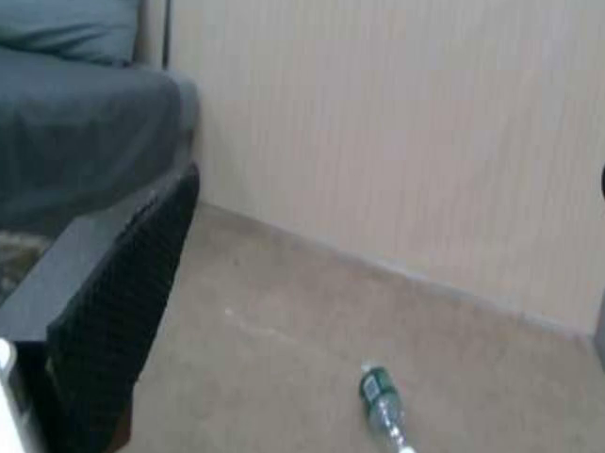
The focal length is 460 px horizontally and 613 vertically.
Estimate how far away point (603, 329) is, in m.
1.060
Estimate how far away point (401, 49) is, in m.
1.173
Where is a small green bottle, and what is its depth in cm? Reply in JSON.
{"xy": [384, 408], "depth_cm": 69.8}
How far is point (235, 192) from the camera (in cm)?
139.3
